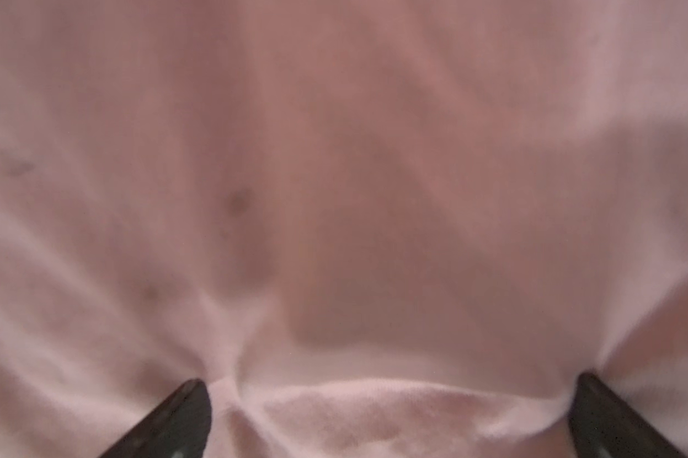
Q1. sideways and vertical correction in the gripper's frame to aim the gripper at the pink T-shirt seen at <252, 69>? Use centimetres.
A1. left: 3.1 cm and up: 7.3 cm

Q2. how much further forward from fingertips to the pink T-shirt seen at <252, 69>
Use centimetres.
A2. 2.7 cm

